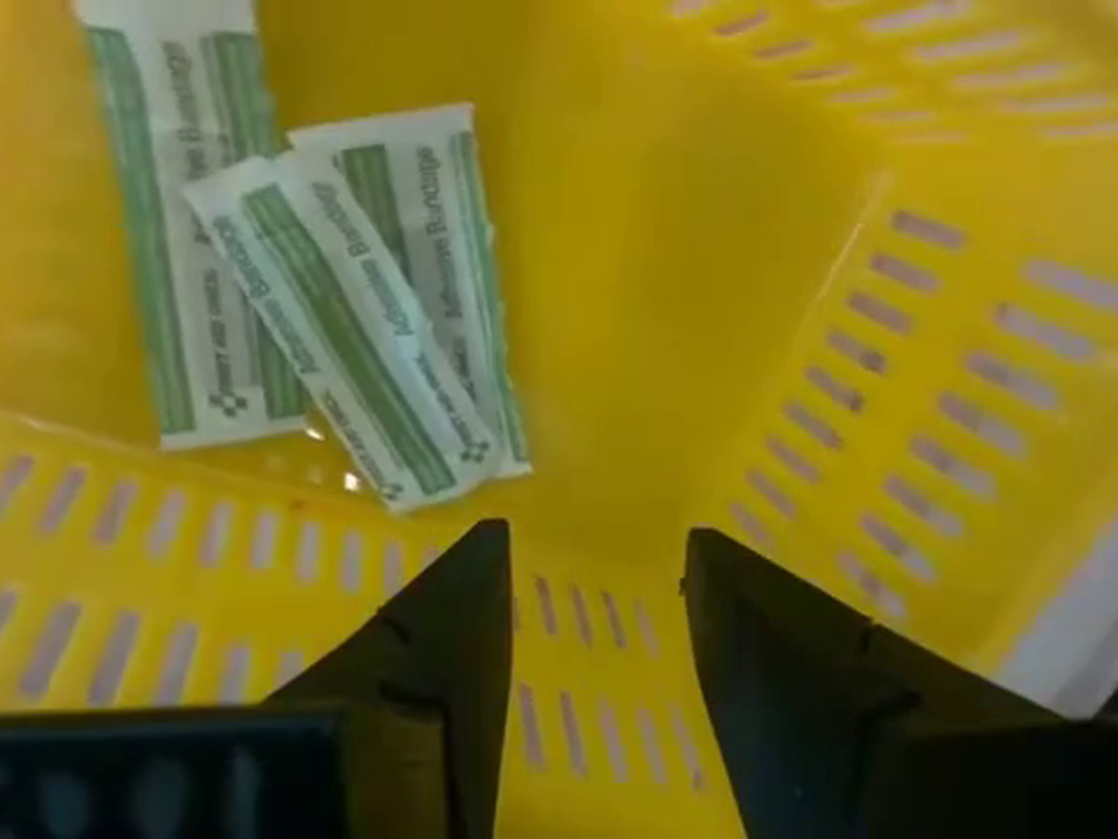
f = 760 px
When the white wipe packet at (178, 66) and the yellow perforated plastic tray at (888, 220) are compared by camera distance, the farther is the yellow perforated plastic tray.
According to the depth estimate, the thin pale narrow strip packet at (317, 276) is 106 mm from the camera.
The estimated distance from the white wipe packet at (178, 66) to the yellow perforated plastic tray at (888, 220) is 105 mm.
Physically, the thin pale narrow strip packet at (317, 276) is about 58 mm in length.
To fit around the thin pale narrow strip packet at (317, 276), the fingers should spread 20 mm.
